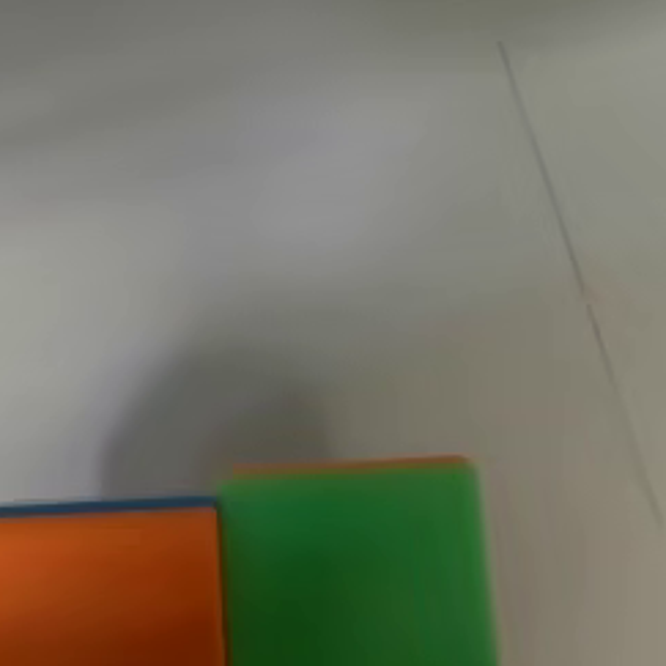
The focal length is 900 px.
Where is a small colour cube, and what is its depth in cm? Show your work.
Pixel: (352, 541)
Opposite edges: (225, 612), (490, 592)
Apparent size = √((490 − 225)² + (612 − 592)²) = 266 px
Real size ≈ 2.7 cm
Depth = focal length × real size / apparent size = 900 × 2.7 / 266 = 9.1 cm
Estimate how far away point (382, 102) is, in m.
0.172
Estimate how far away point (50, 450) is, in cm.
15.9
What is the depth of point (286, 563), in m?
0.092
